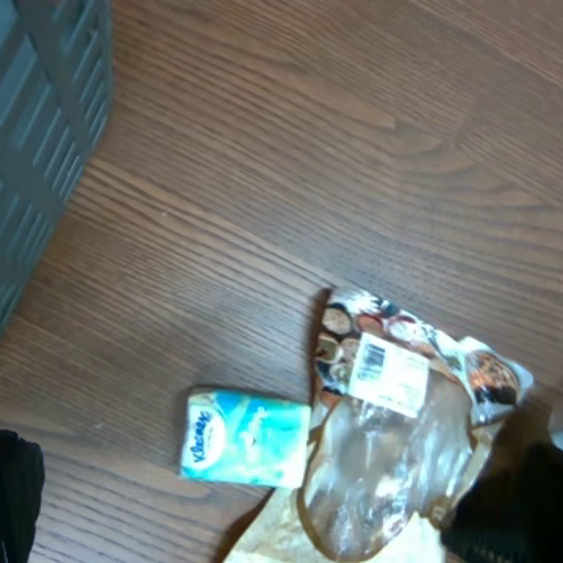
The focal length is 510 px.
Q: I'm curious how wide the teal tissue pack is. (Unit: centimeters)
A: Approximately 7.3 cm.
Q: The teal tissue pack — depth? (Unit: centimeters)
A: Approximately 30.8 cm.
